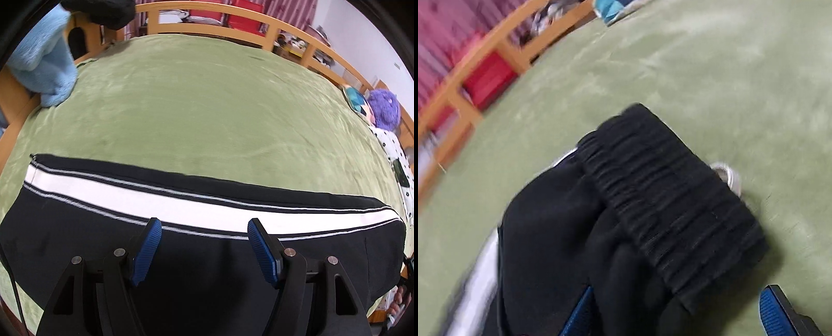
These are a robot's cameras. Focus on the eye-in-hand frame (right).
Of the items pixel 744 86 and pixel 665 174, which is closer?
pixel 665 174

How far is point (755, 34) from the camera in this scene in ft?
0.964

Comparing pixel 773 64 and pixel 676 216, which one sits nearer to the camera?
pixel 676 216

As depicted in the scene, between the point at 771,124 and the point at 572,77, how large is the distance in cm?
49.5

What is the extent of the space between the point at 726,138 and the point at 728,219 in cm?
11.1

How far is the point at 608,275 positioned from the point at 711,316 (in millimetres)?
64

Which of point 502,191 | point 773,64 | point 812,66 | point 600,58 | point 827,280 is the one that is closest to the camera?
point 827,280

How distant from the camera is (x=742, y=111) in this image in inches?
8.43

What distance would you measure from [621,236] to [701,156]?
0.111 metres

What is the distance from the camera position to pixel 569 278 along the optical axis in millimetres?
130

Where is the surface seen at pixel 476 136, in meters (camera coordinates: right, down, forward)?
(-0.543, -0.136, 0.889)

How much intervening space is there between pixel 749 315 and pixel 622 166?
0.105 meters

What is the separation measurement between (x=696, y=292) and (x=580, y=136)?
290mm

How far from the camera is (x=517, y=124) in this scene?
62.4 centimetres

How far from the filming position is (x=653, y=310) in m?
0.111

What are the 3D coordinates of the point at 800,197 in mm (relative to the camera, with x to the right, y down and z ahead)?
(105, 15, 139)

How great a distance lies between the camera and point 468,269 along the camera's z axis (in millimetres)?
359

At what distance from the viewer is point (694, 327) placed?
12.9cm

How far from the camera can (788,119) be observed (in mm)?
181

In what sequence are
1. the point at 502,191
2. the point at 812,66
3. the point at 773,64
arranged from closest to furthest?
the point at 812,66 → the point at 773,64 → the point at 502,191

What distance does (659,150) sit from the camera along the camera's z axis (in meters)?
0.143

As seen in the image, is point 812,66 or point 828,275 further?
point 812,66

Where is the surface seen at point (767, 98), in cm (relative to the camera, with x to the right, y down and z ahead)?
(11.9, -6.6, 20.8)
